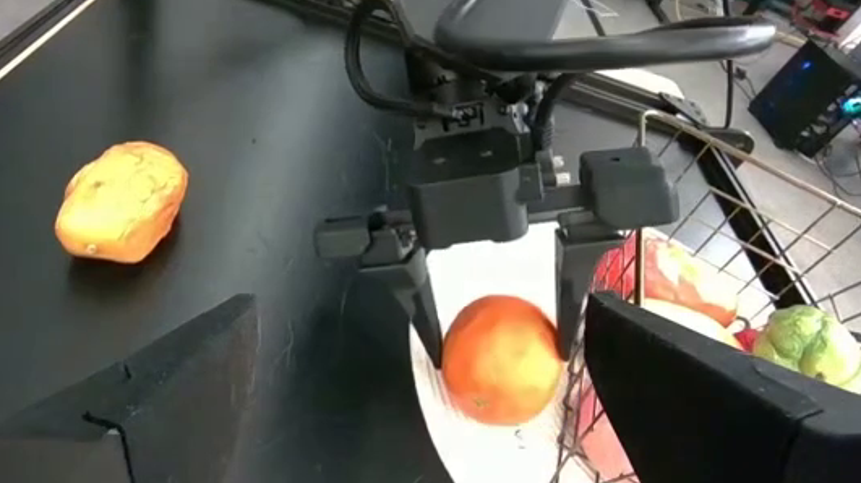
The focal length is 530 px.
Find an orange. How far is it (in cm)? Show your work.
Position in the image: (501, 359)
Opposite edges: (502, 295), (502, 425)
Size in pixels = 425 - 295 = 130 px
Physical size ≈ 7.1 cm
Depth = focal length · physical size / size in pixels = 530 · 7.1 / 130 = 28.9 cm
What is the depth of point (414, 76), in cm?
27.2
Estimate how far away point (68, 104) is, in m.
0.401
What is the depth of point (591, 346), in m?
0.103
